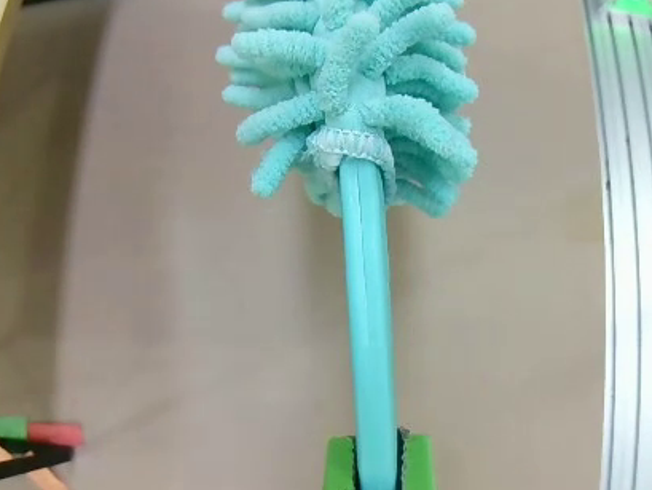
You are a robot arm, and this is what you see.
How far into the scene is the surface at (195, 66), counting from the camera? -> 45.1 cm
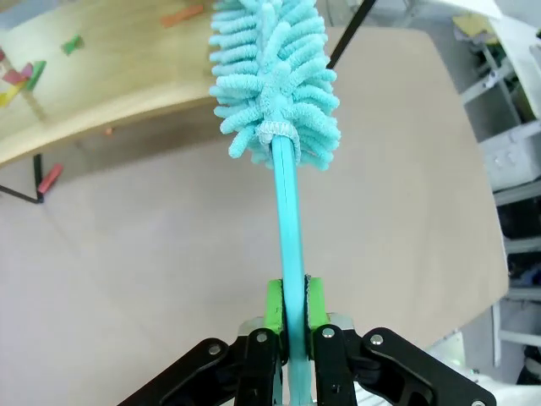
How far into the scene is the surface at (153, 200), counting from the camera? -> 40.8 cm
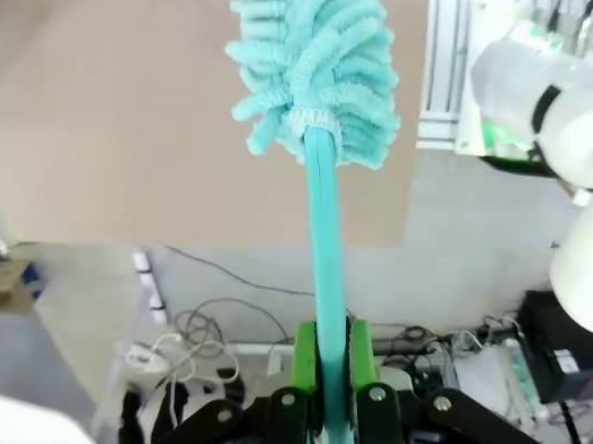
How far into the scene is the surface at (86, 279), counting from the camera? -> 185.4 cm
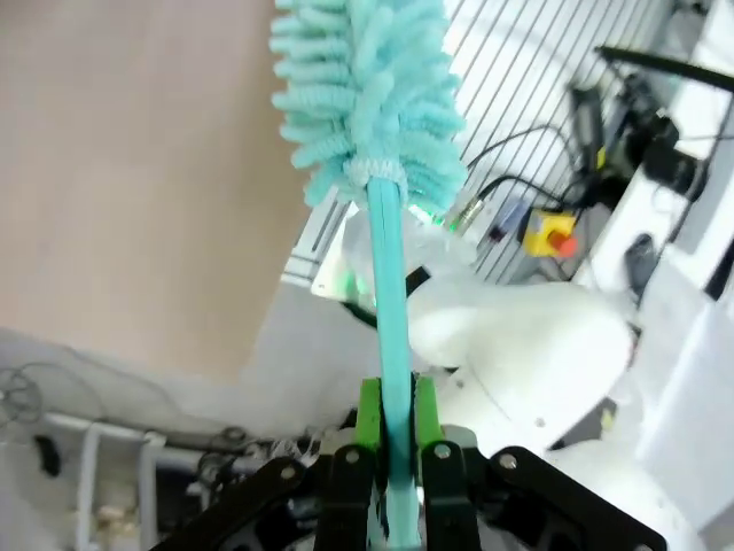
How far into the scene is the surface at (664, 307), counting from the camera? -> 55.5 cm
